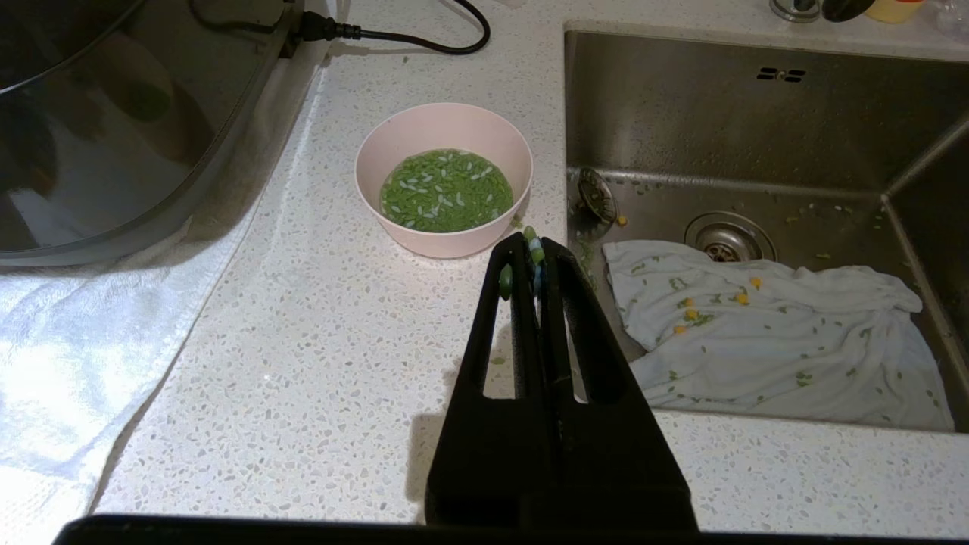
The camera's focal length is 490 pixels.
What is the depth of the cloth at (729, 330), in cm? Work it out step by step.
True size ≈ 35.9 cm
Edge pixels: (621, 321), (928, 347)
Size in the image = sqrt((928 - 621)^2 + (347 - 321)^2) = 308 px
Distance from the camera = focal length * true size / size in the image = 490 * 35.9 / 308 = 57.1 cm
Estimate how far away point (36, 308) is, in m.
0.308
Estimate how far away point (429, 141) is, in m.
0.382
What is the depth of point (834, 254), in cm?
62.3
